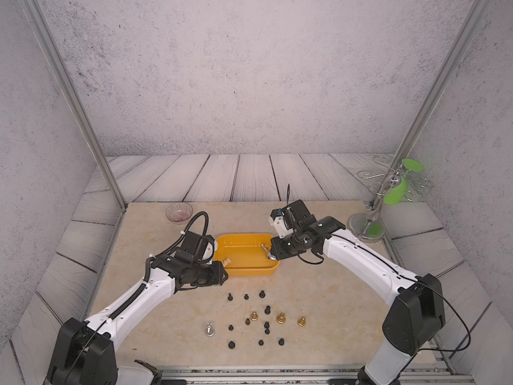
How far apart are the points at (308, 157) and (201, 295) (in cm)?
68.9
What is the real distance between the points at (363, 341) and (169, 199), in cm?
96.5
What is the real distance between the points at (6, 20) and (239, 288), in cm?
97.8
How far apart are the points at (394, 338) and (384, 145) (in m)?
0.81
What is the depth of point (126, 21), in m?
0.75
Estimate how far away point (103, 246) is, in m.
1.11
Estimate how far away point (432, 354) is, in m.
0.82
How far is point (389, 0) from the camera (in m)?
0.72
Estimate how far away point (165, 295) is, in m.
0.56
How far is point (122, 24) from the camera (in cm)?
75.3
